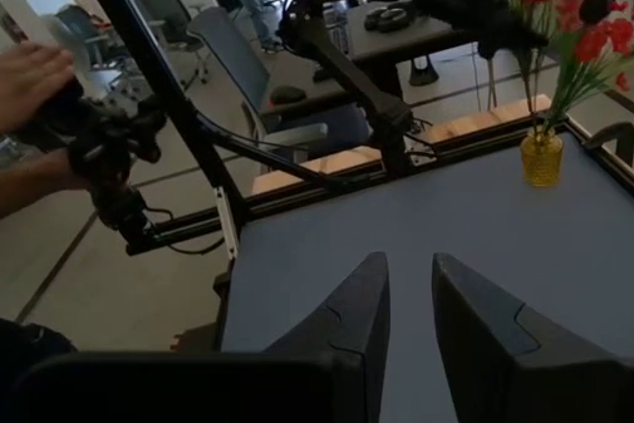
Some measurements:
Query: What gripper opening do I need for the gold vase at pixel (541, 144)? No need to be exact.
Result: 7 cm
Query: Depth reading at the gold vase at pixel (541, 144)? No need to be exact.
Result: 72 cm
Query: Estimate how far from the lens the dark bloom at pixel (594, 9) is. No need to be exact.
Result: 57 cm
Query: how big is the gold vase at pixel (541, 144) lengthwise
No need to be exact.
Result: 10 cm
